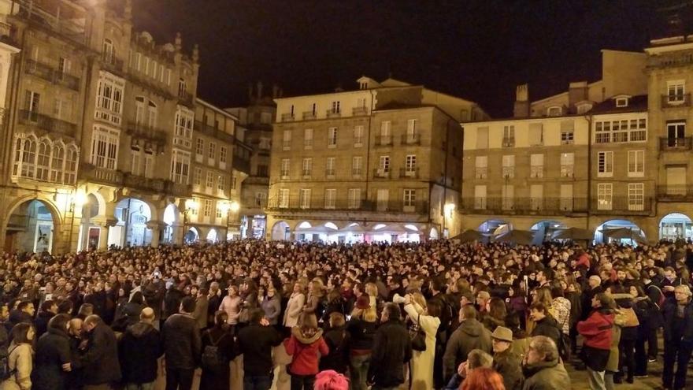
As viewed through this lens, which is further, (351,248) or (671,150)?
(671,150)

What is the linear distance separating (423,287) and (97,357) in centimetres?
671

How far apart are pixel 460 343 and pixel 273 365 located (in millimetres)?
3070

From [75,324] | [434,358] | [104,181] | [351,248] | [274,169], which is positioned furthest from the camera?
[274,169]

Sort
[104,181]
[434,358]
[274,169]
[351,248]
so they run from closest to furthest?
[434,358] < [351,248] < [104,181] < [274,169]

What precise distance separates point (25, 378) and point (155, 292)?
5.66 meters

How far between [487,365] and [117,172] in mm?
35992

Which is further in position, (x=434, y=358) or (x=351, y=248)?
(x=351, y=248)

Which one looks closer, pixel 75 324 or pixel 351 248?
pixel 75 324

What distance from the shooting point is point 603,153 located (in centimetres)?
3838

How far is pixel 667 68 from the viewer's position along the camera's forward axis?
119 ft

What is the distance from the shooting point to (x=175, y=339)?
7234mm

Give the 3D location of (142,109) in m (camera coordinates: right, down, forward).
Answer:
(-14.82, -6.25, 39.44)

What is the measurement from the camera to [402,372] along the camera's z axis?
711 cm

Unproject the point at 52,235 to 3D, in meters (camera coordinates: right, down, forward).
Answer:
(-17.78, 2.43, 32.75)

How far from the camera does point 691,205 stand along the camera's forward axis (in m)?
34.6

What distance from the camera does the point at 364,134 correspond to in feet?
151

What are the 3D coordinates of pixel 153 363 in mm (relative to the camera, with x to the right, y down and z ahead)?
(-2549, 2222, 7141)

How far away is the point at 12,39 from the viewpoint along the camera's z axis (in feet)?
97.0

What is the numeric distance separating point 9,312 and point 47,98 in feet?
88.8

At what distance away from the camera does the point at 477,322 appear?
685cm

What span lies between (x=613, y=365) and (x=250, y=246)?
22.4 metres

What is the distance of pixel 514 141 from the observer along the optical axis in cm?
4128
